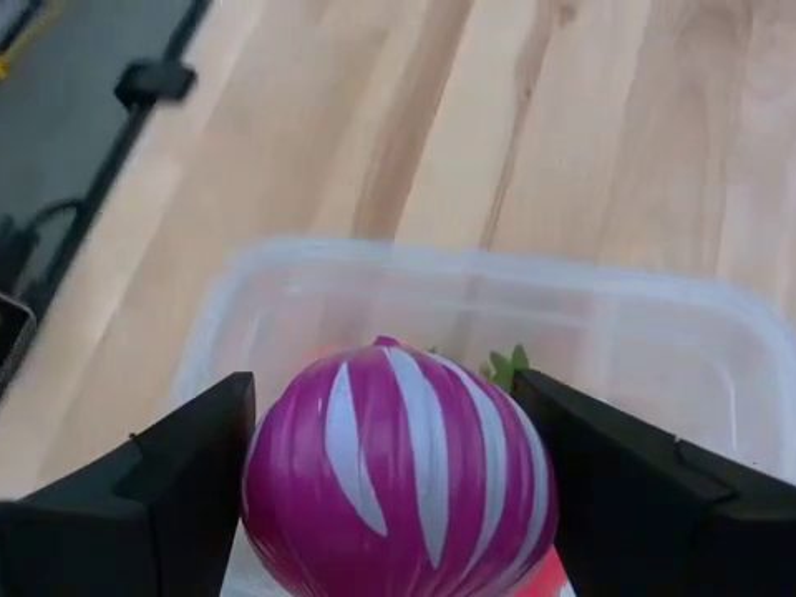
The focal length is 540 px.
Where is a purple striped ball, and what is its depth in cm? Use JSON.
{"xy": [400, 491], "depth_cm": 6.9}
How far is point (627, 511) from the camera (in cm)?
7.0
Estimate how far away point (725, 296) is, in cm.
14.4
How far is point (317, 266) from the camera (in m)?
0.182
